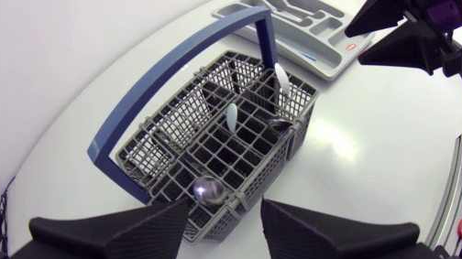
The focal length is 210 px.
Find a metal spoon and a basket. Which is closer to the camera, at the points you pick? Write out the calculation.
Metal spoon: pixel (210, 192), depth ≈ 17.5 cm
Basket: pixel (228, 156), depth ≈ 21.9 cm
Depths: 17.5 < 21.9
Closer: metal spoon
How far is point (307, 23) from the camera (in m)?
0.421
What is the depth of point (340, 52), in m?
0.354
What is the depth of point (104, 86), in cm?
50.3
